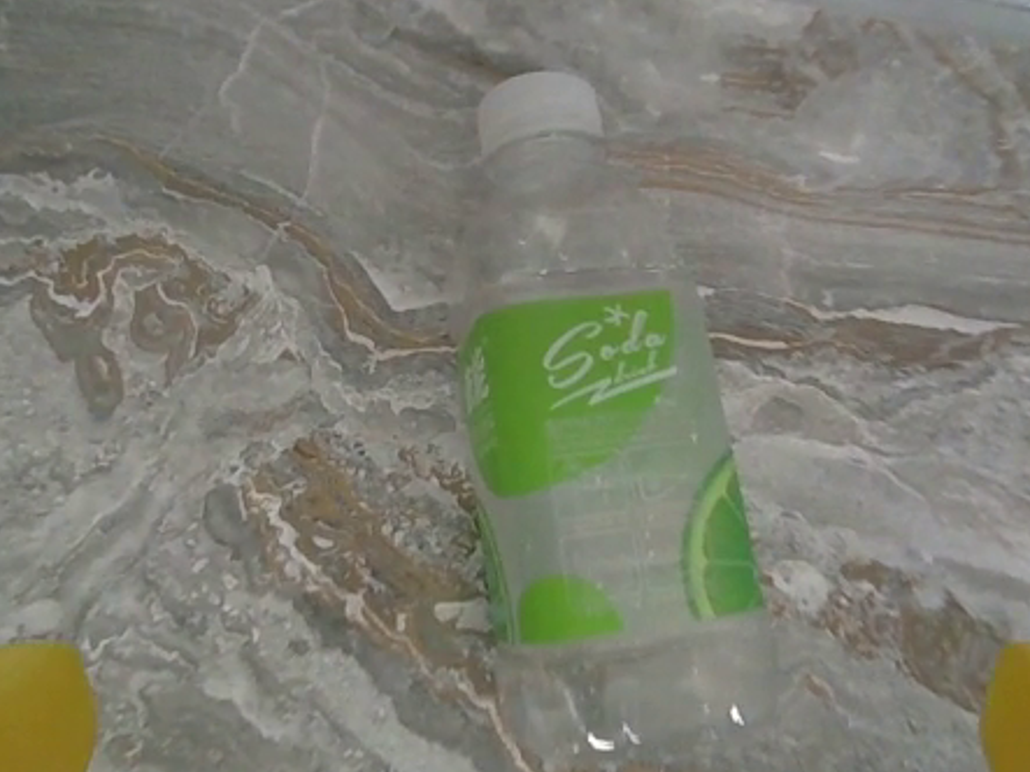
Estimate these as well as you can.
Q: I'm about to grab the green label at 566,375. How wide is it?
A: 4.6 cm.
Q: For this image, determine the depth of the white cap.
A: 22.9 cm.
Q: Depth to the green label at 566,375, please.
A: 19.5 cm.
